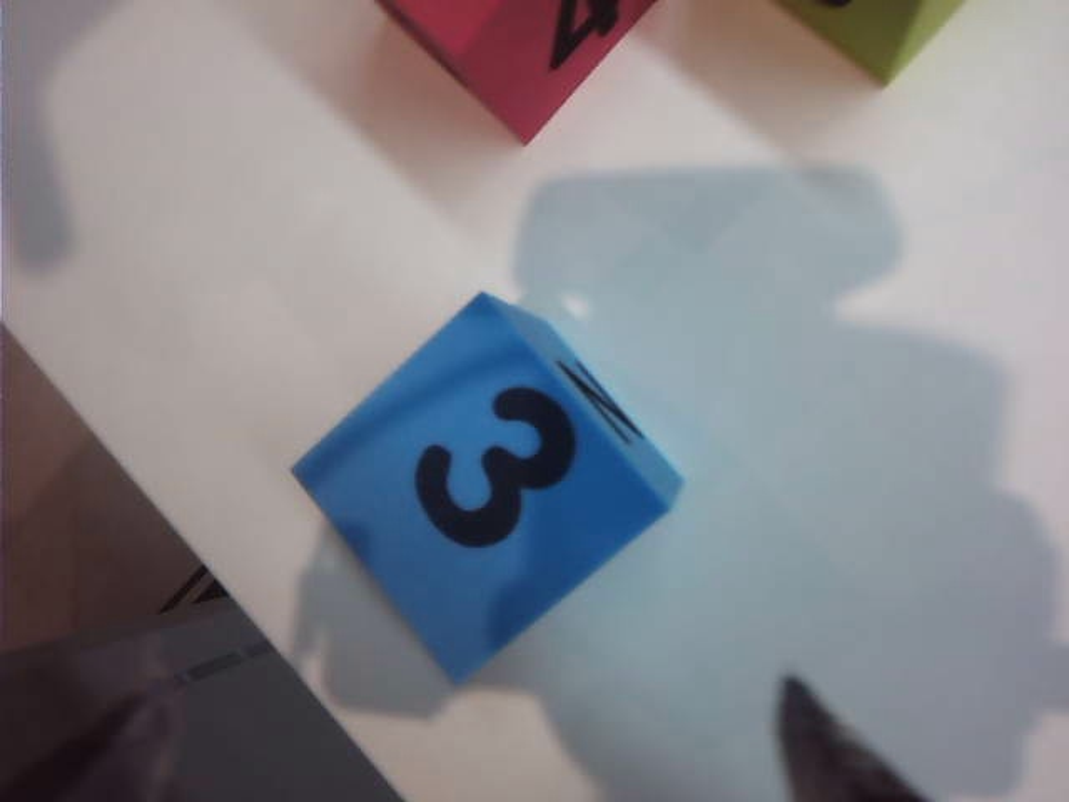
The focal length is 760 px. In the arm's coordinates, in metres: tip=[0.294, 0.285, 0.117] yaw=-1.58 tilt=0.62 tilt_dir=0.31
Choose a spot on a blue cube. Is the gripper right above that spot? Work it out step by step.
Blue cube: pixel (485, 485)
Going straight down, the gripper lands at: (541, 622)
Error right in the image ≈ -0.010 m
Error up in the image ≈ 0.024 m
Image right, in the arm's axes = (cos(yaw), sin(yaw)) = (cos(-1.58), sin(-1.58)) = (-0.009, -1.000)
Image up, in the arm's axes = (-sin(yaw), cos(yaw)) = (1.000, -0.009)
Move = error right * image right + error up * image up = -0.010 * (-0.009, -1.000) + 0.024 * (1.000, -0.009) = (0.024, 0.010) m
Target = tip + move = (0.294, 0.285) + (0.024, 0.010) = (0.318, 0.295) m
Distance to move = sqrt(0.024^2 + 0.010^2) = 0.026 m
Lined up (within 0.02 m)? 0.026 >= 0.02, so no
